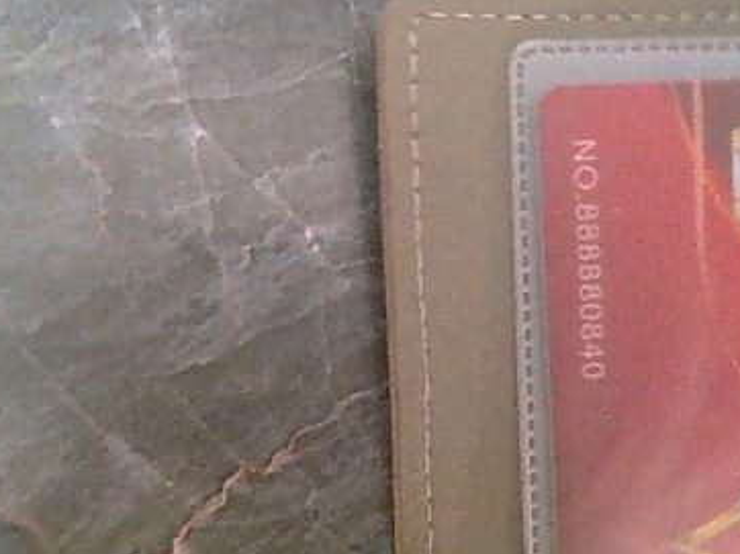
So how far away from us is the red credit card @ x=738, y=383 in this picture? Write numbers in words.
Ten centimetres
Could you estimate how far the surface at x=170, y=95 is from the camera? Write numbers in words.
Nine centimetres
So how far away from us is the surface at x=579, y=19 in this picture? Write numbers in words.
Ten centimetres
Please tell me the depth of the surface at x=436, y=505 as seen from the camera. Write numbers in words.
Nine centimetres
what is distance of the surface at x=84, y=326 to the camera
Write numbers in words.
Nine centimetres
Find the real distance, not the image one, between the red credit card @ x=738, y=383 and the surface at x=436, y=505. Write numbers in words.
Four centimetres
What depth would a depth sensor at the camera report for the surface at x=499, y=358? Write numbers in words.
Nine centimetres
